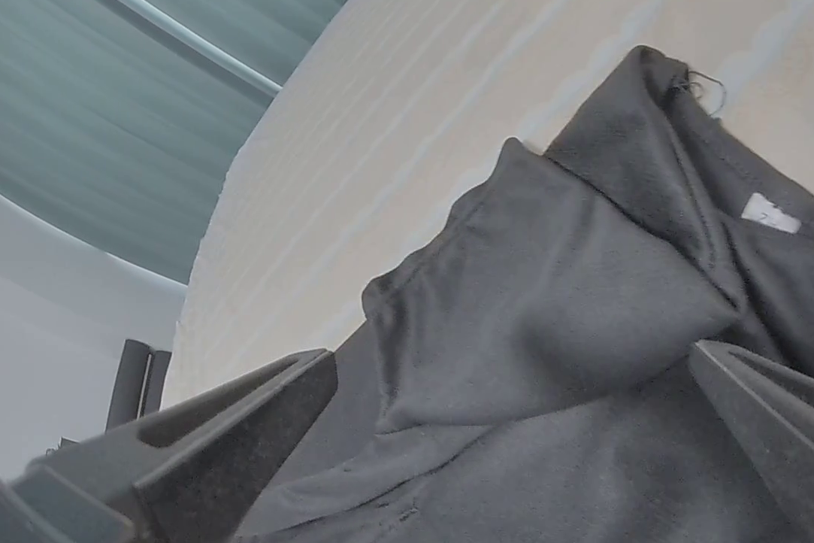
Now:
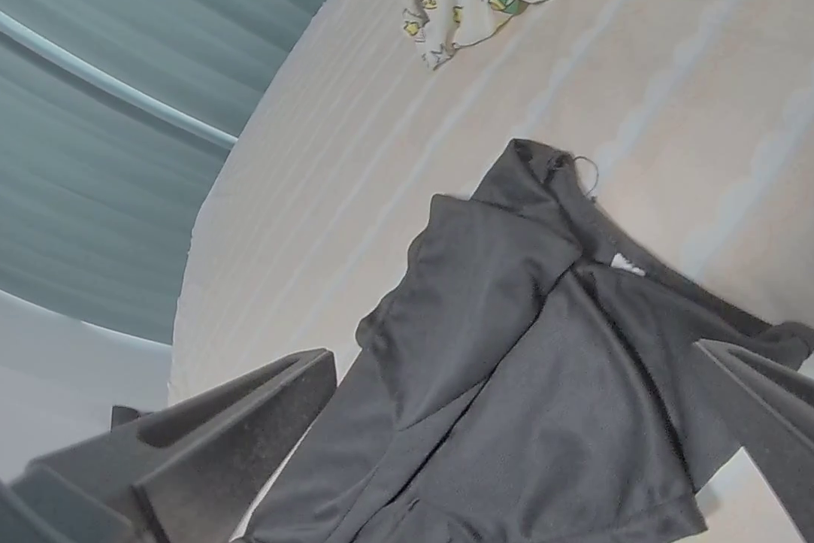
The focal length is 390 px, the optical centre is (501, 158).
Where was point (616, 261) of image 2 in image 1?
[752, 209]
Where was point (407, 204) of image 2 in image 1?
[453, 134]
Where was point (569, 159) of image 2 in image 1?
[687, 75]
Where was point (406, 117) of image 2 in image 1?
[464, 44]
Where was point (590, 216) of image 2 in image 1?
[717, 141]
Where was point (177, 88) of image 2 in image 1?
[229, 32]
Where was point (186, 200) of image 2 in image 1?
[226, 145]
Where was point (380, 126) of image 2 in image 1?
[433, 56]
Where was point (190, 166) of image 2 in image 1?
[235, 112]
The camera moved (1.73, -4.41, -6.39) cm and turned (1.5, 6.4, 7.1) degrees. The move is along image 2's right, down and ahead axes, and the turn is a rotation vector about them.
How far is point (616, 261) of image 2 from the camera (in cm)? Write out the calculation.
Same point in image 1: (752, 209)
Lens distortion: too large to triangulate
Depth: about 19.6 cm
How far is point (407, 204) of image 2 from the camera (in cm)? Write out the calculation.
Same point in image 1: (453, 134)
Lens distortion: small
Corrected for the turn = (453, 134) rotated by (-1.5, -6.4, -7.1) degrees = (406, 153)
Shift in y = 153 - 204 = -51 px
Pixels from centre = 153 - 158 = -5 px
Depth = (focal length * move down - pixels from centre * move ahead) / shift = (390 * (-4.41) - (-5) * (-6.39)) / (-51) = (-1719.9 - 31.95) / (-51) = -1751.85 / (-51) = 34.4 cm
